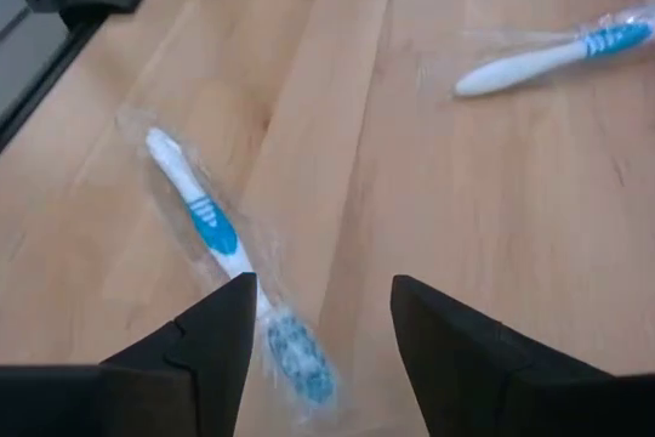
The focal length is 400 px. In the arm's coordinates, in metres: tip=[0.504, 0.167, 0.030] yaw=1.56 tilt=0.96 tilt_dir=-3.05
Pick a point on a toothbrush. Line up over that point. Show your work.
Toothbrush: pixel (300, 359)
Where the gripper would land: (341, 331)
Offset right in the picture ~ -0.014 m
Offset up in the picture ~ -0.010 m
Picture right, in the arm's axes = (cos(yaw), sin(yaw)) = (cos(1.56), sin(1.56)) = (0.011, 1.000)
Picture up, in the arm's axes = (-sin(yaw), cos(yaw)) = (-1.000, 0.011)
Move = offset right * picture right + offset up * picture up = -0.014 * (0.011, 1.000) + (-0.010) * (-1.000, 0.011) = (0.010, -0.014) m
Goal = tip + move = (0.504, 0.167) + (0.010, -0.014) = (0.514, 0.153) m
Distance to move = sqrt(0.010**2 + (-0.014)**2) = 0.017 m
Lined up to begin with (within 0.02 m)? 0.017 < 0.02, so yes
